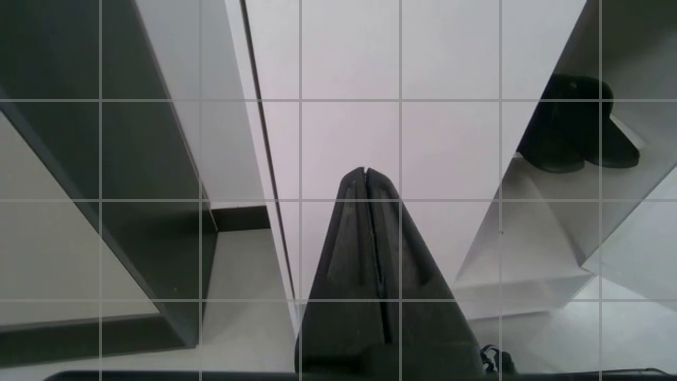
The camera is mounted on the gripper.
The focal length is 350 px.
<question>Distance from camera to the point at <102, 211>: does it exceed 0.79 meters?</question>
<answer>No.</answer>
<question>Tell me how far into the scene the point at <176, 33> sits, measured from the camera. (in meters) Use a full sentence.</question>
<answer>The camera is separated from the point at <176, 33> by 0.476 meters.</answer>
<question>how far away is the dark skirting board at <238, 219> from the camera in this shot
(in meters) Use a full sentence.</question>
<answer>The estimated depth of the dark skirting board at <238, 219> from the camera is 0.741 meters.</answer>
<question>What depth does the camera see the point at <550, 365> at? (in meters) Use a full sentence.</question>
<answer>The depth at the point at <550, 365> is 0.578 meters.</answer>
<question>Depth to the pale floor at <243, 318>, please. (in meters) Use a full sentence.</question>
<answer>The range from the camera to the pale floor at <243, 318> is 0.628 meters.</answer>
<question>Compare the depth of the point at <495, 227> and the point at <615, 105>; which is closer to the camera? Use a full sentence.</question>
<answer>Between the point at <495, 227> and the point at <615, 105>, the one closer to the camera is the point at <615, 105>.</answer>
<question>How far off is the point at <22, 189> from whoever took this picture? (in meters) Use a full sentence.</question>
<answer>Along the camera's viewing axis, the point at <22, 189> is 0.298 meters out.</answer>
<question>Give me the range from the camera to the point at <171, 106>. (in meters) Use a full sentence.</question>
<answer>The z-distance from the camera to the point at <171, 106> is 0.538 meters.</answer>
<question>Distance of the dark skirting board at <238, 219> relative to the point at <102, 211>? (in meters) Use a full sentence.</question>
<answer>Taking depth into account, the point at <102, 211> and the dark skirting board at <238, 219> are 0.399 meters apart.</answer>
